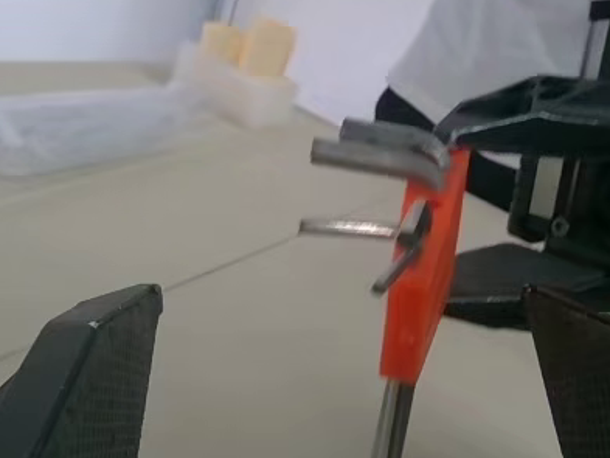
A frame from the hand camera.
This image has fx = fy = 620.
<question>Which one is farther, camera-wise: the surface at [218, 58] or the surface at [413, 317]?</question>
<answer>The surface at [218, 58].</answer>
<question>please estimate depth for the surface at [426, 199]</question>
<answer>106 millimeters.</answer>
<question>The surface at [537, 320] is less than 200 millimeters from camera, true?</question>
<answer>Yes.</answer>
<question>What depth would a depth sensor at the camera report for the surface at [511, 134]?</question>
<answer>138 millimeters.</answer>
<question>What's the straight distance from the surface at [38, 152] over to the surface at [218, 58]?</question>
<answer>349 millimeters.</answer>
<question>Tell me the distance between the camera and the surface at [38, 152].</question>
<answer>456 millimeters.</answer>
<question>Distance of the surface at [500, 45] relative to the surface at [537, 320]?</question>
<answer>780 millimeters.</answer>
